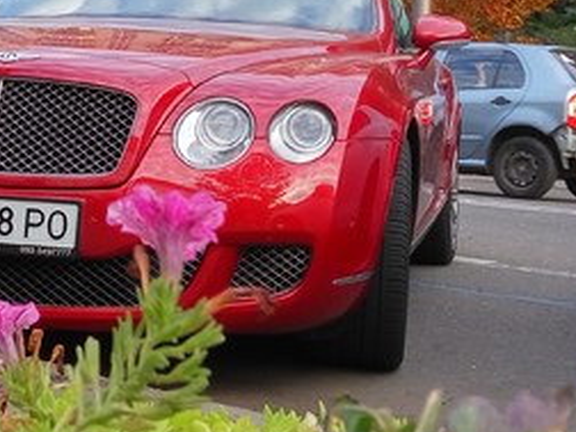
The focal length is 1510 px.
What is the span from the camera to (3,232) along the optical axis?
408cm

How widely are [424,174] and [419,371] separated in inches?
33.1

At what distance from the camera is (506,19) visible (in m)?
29.8

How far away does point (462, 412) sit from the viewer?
830mm

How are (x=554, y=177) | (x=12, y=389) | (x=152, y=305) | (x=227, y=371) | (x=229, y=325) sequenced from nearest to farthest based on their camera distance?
(x=152, y=305) < (x=12, y=389) < (x=229, y=325) < (x=227, y=371) < (x=554, y=177)

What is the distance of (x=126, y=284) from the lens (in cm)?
408

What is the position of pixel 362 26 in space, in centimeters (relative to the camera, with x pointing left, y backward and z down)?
(-27, -541, -68)

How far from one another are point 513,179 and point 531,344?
10.0 metres

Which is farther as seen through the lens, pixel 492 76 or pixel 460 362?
pixel 492 76

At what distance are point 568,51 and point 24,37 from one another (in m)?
12.2

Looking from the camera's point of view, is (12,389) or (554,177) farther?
(554,177)

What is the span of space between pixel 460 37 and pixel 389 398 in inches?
80.9

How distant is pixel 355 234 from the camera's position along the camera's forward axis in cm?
417

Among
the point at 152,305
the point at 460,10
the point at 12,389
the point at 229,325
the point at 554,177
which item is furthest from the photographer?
the point at 460,10

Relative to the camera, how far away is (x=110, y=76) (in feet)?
13.6

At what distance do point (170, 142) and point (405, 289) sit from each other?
956 mm

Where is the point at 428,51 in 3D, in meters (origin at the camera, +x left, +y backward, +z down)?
(-0.56, -6.12, -0.66)

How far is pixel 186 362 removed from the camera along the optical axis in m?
1.15

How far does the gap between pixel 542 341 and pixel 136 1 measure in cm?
195

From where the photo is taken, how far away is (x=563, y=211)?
1265cm

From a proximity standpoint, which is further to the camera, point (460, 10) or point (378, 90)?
point (460, 10)

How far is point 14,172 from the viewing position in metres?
4.11

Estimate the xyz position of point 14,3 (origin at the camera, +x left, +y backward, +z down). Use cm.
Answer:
(105, -569, -82)
